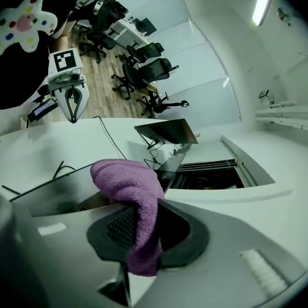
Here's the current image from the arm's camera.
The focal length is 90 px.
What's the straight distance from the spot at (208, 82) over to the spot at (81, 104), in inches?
approx 116.9 in
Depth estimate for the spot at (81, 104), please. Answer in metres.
Close to 0.181 m.
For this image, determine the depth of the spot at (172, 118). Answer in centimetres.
Roughly 264.4 cm from the viewpoint.
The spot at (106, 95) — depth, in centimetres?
Roughly 139.1 cm from the viewpoint.
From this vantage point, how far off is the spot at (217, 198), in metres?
Its depth is about 0.480 m.
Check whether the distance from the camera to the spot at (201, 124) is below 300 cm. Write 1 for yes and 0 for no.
1
